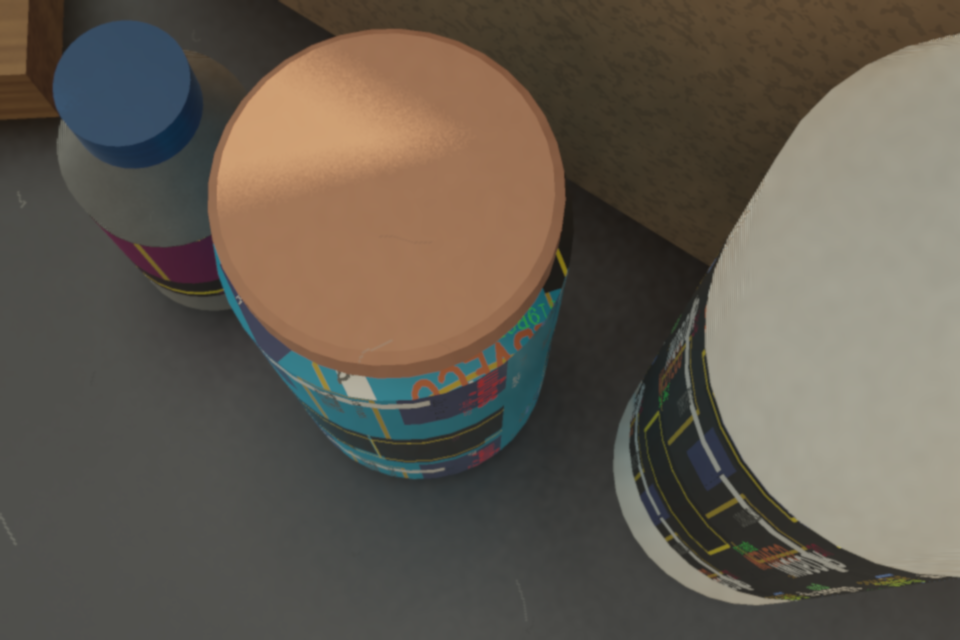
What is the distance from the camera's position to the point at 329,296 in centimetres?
21.8

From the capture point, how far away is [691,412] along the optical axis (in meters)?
0.22

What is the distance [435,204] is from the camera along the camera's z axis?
0.728ft

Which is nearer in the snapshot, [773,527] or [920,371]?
[920,371]

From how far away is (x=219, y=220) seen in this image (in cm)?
22.1

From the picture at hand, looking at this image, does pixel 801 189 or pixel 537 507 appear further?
pixel 537 507

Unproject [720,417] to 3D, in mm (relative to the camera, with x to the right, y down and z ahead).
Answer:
(39, 16, 203)

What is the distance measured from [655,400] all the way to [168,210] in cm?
12.1

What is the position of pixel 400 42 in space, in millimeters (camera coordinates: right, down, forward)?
(-15, -52, 230)

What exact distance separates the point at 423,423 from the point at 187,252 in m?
0.09

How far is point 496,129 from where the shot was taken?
0.740 feet

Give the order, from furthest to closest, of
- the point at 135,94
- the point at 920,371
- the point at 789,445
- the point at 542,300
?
the point at 135,94 → the point at 542,300 → the point at 789,445 → the point at 920,371

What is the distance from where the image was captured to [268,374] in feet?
1.17

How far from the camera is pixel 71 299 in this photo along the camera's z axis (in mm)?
364

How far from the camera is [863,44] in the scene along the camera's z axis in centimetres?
22.7

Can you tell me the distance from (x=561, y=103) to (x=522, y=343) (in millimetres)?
112

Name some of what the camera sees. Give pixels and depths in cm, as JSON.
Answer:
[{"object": "jar", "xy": [396, 244], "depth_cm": 22.0}]

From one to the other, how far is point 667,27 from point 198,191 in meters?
0.11
